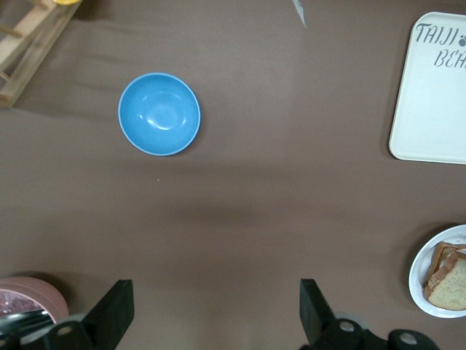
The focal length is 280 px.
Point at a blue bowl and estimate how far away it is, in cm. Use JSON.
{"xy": [159, 111], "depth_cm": 49.8}
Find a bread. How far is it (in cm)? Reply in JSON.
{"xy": [445, 287], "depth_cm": 58.2}
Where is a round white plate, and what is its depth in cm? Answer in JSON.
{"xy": [455, 235], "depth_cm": 57.6}
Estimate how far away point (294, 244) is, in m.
0.585
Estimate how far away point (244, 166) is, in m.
0.544
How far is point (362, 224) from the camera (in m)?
0.585
